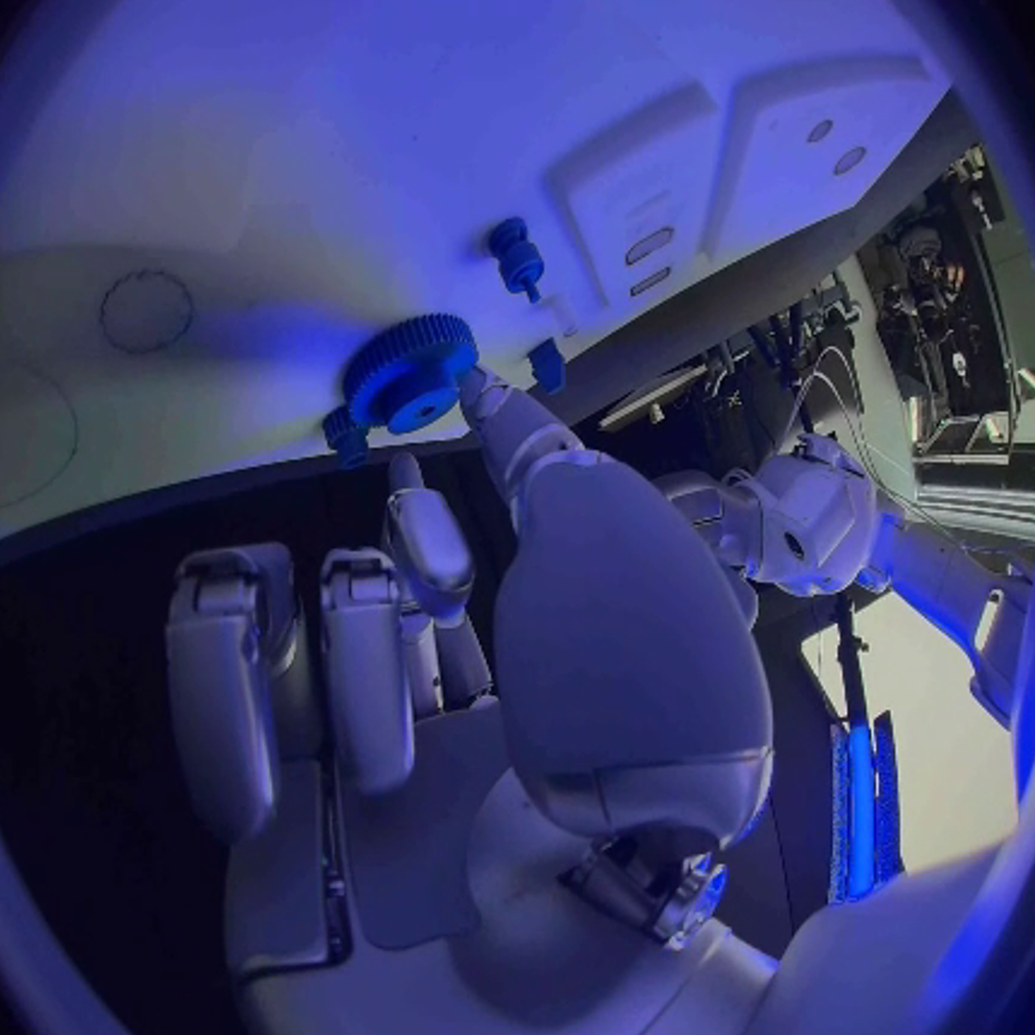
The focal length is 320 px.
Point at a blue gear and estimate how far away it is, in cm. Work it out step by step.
Location: (405, 379)
Opposite edges: (347, 407), (472, 345)
Span in pixels = √((472 - 347)² + (407 - 345)²) = 140 px
Real span ≈ 5.5 cm
Distance = focal length × real span / span in pixels = 320 × 5.5 / 140 = 12.6 cm
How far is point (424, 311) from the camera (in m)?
0.110
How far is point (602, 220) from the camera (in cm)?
8.8
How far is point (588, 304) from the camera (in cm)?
16.0
